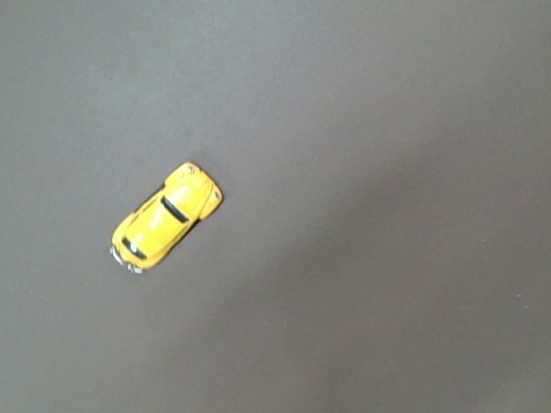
From the lens, the spot at (x=30, y=144) is about 18.3 inches away.
The camera's distance to the spot at (x=274, y=237) comes out to 19.2 inches.
The straight-line distance between the spot at (x=274, y=237) and the spot at (x=324, y=311) is 3.5 inches.
Going straight from the spot at (x=14, y=59) to the spot at (x=30, y=144) covers 2.7 inches.
The distance from the spot at (x=92, y=368) to the spot at (x=443, y=241) is 14.2 inches.
The picture puts the spot at (x=92, y=368) at a depth of 19.7 inches.
